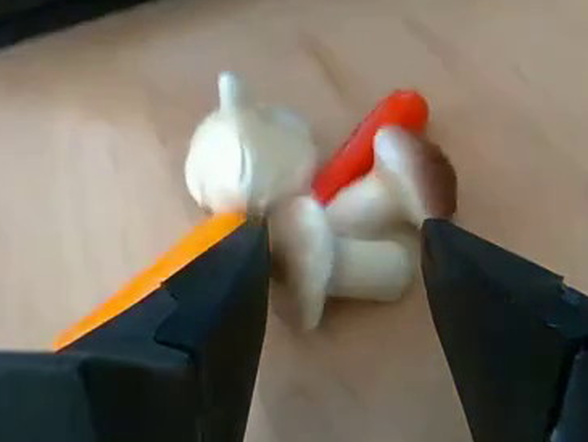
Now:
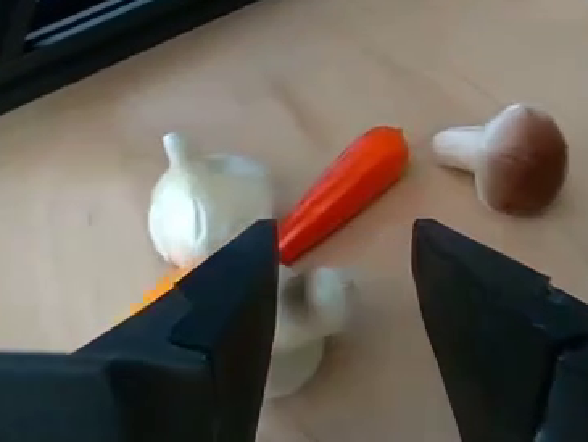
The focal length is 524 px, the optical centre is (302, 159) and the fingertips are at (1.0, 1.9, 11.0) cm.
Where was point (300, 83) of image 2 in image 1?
[333, 41]
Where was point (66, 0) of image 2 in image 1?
out of view
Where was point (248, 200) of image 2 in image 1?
[292, 152]
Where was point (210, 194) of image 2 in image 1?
[256, 141]
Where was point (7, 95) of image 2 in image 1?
[28, 24]
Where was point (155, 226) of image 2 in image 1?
[193, 168]
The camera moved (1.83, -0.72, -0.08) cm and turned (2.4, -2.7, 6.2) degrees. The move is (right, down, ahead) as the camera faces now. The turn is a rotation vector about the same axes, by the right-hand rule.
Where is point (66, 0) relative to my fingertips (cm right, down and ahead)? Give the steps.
Same point in image 1: out of view, so can't triangulate
Estimated depth ≈ 26.0 cm
Right of the camera = (x - centre x) · depth / focal length = (66 - 302) · 26.0 / 524 = -11.7 cm
Down from the camera = (y - centre y) · depth / focal length = (0 - 159) · 26.0 / 524 = -7.9 cm
Offset = (right, down, depth) - fingertips = (-11.7, -7.9, 26.0) - (1.0, 1.9, 11.0) = (-12.7, -9.8, 15.0) cm
If I closed now, would that point be between the fingertips? no
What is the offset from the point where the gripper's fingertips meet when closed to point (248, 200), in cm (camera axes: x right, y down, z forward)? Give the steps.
Same point in image 1: (292, 152)
Lens distortion: small
Corrected for the turn = (292, 152) rotated by (-2.4, 2.7, -6.2) degrees = (317, 174)
Shift in x = 317 - 248 = 69 px
Pixels from centre = 317 - 302 = 15 px
Depth = (focal length · move right - pixels from centre · move ahead) / shift = (524 · 1.83 - 15 · (-0.08)) / 69 = (958.92 - (-1.2)) / 69 = 960.12 / 69 = 13.9 cm
Right of the camera = (x - centre x) · depth / focal length = (248 - 302) · 13.9 / 524 = -1.4 cm
Down from the camera = (y - centre y) · depth / focal length = (200 - 159) · 13.9 / 524 = 1.1 cm
Offset = (right, down, depth) - fingertips = (-1.4, 1.1, 13.9) - (1.0, 1.9, 11.0) = (-2.4, -0.8, 2.9) cm
If I closed now, would that point be between the fingertips? no
